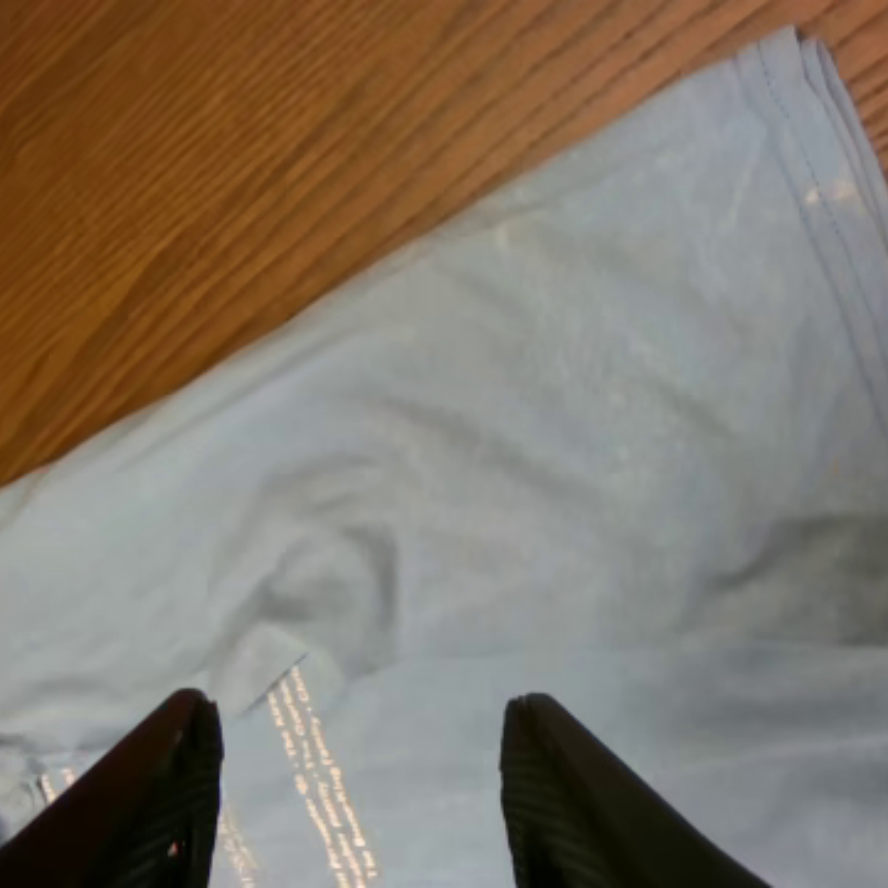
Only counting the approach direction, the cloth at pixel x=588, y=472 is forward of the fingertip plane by 16 centimetres.
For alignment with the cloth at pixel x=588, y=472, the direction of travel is right.
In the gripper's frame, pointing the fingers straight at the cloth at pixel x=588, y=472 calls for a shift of 7 centimetres to the right and 5 centimetres down.
